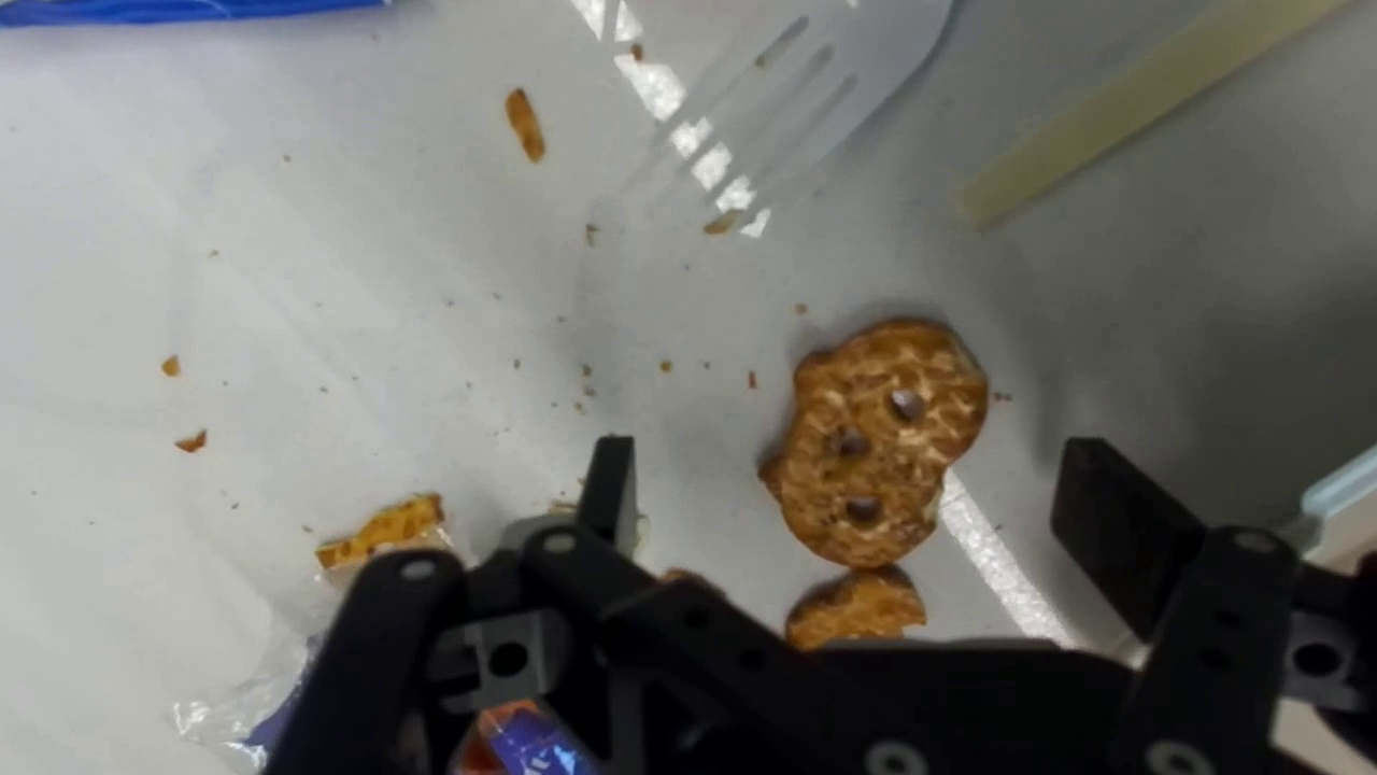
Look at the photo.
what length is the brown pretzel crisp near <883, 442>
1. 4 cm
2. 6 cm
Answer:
2.
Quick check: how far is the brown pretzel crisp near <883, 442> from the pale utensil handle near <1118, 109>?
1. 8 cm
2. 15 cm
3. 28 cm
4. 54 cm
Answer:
1.
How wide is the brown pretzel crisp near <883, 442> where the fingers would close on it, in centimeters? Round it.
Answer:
4 cm
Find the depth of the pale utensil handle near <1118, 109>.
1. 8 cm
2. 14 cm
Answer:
2.
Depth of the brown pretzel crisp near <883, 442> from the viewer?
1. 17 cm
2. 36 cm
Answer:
1.
